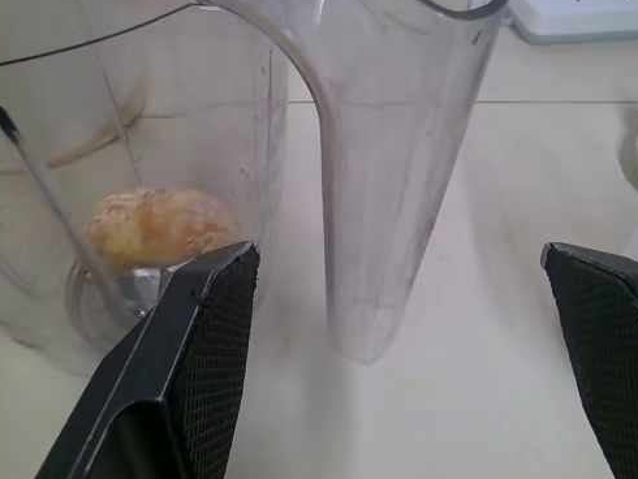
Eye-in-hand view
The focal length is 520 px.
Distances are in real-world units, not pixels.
Prompt: Compute the norm of the vector from the point at (309, 372) to the point at (393, 432). A rough figure will do. Write numbers in words.
Response: Four centimetres

Prompt: Compute the norm of the vector from the point at (581, 280) to the point at (624, 469). A rough figure will do. Write numbers in words.
Response: Three centimetres

Prompt: Compute the norm of the vector from the point at (621, 419) to the point at (525, 31). A rough figure will do. Write numbers in words.
Response: Thirty-six centimetres

Prompt: So is the point at (576, 374) further from the camera than 5.2 centimetres, would you say? Yes or no?
Response: Yes

Prompt: Can you tell if the point at (581, 280) is closer to the camera than the point at (525, 31)? Yes or no?
Response: Yes

Prompt: Depth to the point at (309, 372), please. A rough figure will do. Write numbers in words.
Response: Twenty centimetres

Prompt: Find the depth of the point at (393, 432). A rough figure will do. Write numbers in words.
Response: Nineteen centimetres

